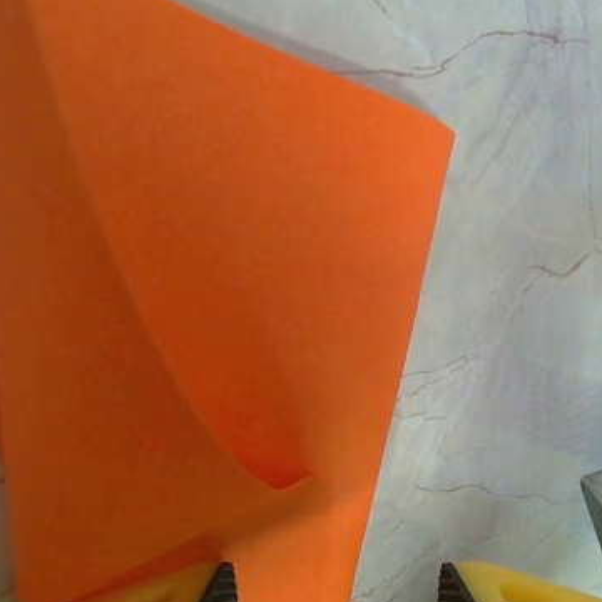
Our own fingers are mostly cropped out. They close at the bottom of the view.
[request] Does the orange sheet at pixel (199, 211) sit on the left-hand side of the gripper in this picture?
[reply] yes
